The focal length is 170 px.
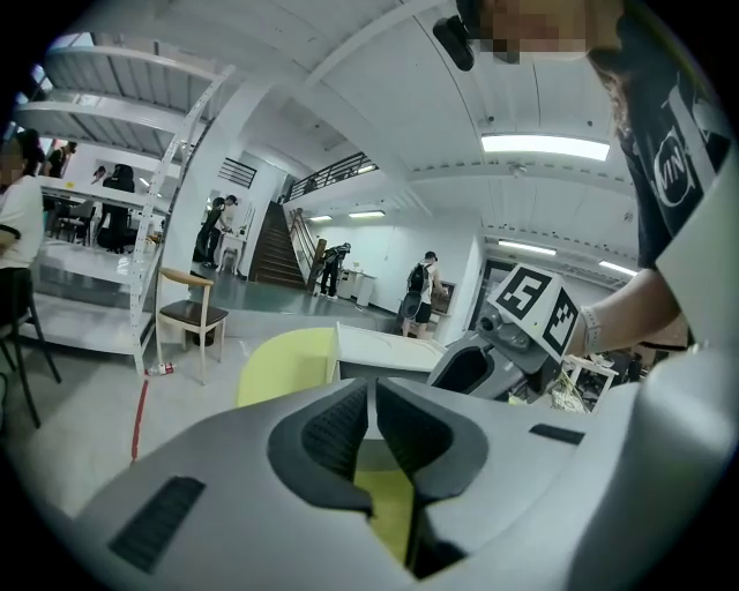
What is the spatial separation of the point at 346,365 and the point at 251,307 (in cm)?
184.6

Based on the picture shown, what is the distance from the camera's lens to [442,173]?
2126mm

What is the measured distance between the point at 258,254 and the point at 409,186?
2.931m

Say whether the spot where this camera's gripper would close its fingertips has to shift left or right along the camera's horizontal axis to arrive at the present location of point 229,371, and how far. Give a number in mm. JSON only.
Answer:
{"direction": "left", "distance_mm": 1041}

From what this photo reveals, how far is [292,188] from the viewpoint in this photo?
5.843 m

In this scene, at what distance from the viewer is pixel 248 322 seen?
5.077 ft

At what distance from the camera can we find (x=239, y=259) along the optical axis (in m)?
3.023

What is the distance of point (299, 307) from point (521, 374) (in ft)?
7.815

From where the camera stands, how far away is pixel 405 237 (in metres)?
3.797

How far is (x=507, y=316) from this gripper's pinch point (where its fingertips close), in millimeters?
142

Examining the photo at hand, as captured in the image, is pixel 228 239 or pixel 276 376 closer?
pixel 276 376

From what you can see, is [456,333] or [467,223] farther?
[456,333]

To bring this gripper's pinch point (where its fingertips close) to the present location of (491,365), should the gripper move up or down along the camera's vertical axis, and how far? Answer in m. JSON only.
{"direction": "down", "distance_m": 0.022}

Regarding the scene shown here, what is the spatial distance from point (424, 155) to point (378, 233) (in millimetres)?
2345

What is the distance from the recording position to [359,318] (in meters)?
2.761

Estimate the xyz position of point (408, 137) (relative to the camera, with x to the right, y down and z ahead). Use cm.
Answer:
(51.0, -204.3, 178.3)

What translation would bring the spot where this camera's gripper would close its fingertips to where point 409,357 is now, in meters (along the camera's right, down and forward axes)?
(0.061, 0.053, 0.172)

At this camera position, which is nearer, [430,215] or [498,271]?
[430,215]

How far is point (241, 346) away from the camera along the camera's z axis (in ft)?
4.531

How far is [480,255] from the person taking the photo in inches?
149.00

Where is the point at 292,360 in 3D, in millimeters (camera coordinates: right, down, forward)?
(-144, 125, 304)

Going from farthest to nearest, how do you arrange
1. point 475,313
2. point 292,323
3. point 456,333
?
point 475,313
point 456,333
point 292,323

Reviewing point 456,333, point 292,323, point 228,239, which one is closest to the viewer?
point 292,323

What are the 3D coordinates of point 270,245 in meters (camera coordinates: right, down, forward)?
(-2.477, -1.254, 3.983)

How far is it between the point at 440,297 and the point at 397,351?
3.154 meters

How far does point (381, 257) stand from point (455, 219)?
72.80 inches

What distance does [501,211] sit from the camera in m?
2.595
